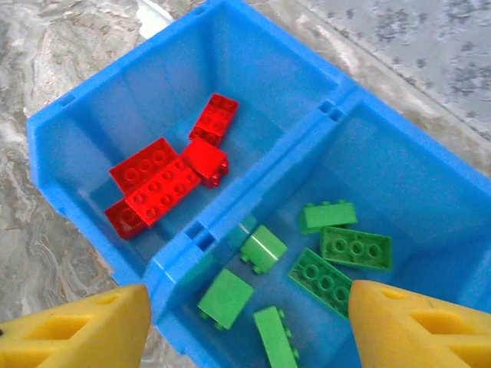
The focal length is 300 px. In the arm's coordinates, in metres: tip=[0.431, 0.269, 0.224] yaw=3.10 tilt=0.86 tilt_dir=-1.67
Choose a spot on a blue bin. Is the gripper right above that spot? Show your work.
Blue bin: pixel (311, 138)
Going straight down, the gripper lands at: (237, 310)
Gap right in the picture ≈ 0.053 m
Gap up in the picture ≈ 0.114 m
Picture right, in the arm's axes = (cos(yaw), sin(yaw)) = (cos(3.10), sin(3.10)) = (-0.999, 0.042)
Picture up, in the arm's axes = (-sin(yaw), cos(yaw)) = (-0.042, -0.999)
Move = gap right · picture right + gap up · picture up = 0.053 · (-0.999, 0.042) + 0.114 · (-0.042, -0.999) = (-0.058, -0.112) m
New position = tip + move = (0.431, 0.269) + (-0.058, -0.112) = (0.373, 0.157) m
Distance to move = √((-0.058)² + (-0.112)²) = 0.126 m
Lined up (within 0.02 m)? 0.126 ≥ 0.02, so no
